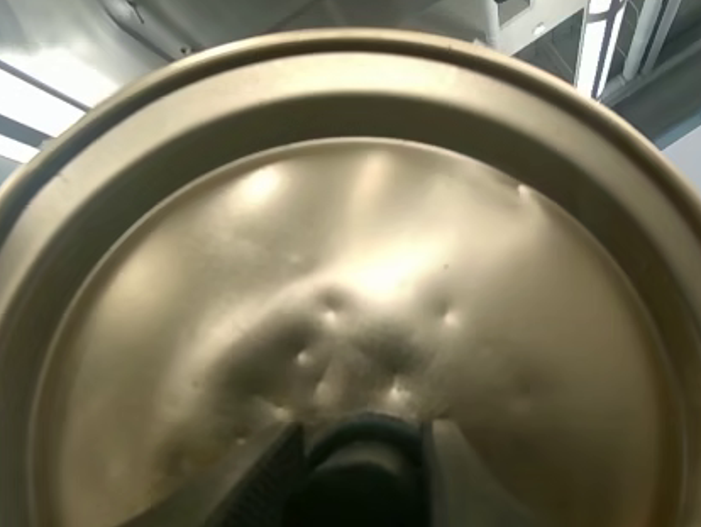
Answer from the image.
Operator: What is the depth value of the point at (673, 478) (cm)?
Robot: Looks like 13.5 cm.
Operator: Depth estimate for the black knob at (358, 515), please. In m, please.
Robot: Somewhere near 0.107 m.
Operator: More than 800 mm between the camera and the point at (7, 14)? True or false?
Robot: False
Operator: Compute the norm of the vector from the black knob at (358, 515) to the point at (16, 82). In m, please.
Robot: Straight line: 0.474 m.
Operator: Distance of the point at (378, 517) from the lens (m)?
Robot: Approximately 0.106 m.
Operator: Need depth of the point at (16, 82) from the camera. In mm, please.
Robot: Somewhere near 487 mm.
